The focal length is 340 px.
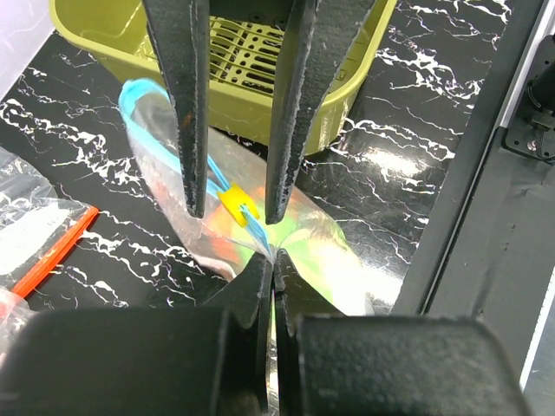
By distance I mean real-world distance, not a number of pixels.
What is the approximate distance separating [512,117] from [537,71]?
0.285 ft

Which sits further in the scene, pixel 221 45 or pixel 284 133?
pixel 221 45

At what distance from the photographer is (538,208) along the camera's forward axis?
44.2 centimetres

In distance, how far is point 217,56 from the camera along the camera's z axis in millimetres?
521

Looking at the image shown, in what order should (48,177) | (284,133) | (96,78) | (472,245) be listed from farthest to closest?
(96,78) > (48,177) > (472,245) > (284,133)

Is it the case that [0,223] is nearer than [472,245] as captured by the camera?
No

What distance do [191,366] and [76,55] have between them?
2.300 ft

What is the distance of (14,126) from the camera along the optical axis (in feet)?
1.798

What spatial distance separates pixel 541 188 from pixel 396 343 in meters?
0.539

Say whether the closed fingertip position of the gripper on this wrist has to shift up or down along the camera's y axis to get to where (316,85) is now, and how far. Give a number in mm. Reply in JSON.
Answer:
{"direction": "up", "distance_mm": 54}

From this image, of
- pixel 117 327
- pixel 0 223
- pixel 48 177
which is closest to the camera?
pixel 117 327

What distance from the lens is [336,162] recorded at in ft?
1.593

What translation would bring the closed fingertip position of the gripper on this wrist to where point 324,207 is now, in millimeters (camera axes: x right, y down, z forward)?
(66, -24, 321)

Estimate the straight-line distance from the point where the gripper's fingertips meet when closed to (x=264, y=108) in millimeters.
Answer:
226

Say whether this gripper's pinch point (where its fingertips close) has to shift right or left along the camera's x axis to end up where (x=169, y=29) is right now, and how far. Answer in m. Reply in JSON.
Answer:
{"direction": "left", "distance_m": 0.025}

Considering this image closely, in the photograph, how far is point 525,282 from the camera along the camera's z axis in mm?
420

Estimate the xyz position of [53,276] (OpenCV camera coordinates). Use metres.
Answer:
(-0.321, 0.094, 0.477)

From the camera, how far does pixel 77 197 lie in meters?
0.506

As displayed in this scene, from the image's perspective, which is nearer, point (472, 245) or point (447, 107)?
point (472, 245)

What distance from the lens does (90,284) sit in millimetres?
469

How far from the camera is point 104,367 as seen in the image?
0.031 metres

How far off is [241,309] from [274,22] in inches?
4.56

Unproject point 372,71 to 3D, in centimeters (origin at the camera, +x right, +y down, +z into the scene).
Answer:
(14.4, -21.6, 51.9)

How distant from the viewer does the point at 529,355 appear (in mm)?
399

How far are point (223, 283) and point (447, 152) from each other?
1.186ft

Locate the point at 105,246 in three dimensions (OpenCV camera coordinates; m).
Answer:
(-0.249, 0.051, 0.482)

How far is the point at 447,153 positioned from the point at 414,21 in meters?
0.233
